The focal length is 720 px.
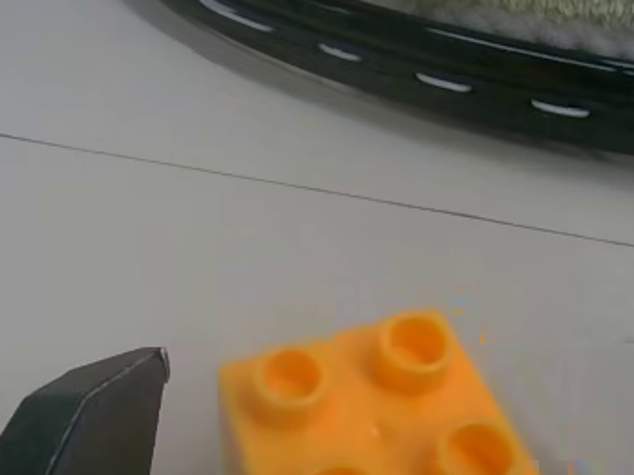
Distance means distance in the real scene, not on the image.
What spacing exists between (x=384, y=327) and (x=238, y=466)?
26 mm

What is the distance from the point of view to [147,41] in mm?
216

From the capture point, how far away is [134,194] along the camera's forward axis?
0.166 meters

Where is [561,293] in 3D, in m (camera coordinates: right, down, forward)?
(0.051, 0.012, 0.149)

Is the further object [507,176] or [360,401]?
[507,176]

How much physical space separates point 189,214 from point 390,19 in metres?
0.073

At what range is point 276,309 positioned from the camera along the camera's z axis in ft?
0.463

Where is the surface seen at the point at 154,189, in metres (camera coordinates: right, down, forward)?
(-0.037, -0.011, 0.168)

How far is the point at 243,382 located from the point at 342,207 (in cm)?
8.1

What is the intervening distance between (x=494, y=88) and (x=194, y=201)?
7.9 cm

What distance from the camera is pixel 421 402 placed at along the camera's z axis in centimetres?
9.0

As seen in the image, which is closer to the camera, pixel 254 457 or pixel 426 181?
pixel 254 457

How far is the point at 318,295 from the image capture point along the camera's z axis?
0.476ft

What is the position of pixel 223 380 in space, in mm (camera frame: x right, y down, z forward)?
(-12, 19, 92)

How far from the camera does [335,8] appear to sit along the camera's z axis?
7.55 inches

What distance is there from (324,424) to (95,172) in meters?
0.106

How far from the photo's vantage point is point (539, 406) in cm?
12.4

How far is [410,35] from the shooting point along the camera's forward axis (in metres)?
0.188

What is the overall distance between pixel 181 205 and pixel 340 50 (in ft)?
0.212

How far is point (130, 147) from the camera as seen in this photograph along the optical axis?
179mm
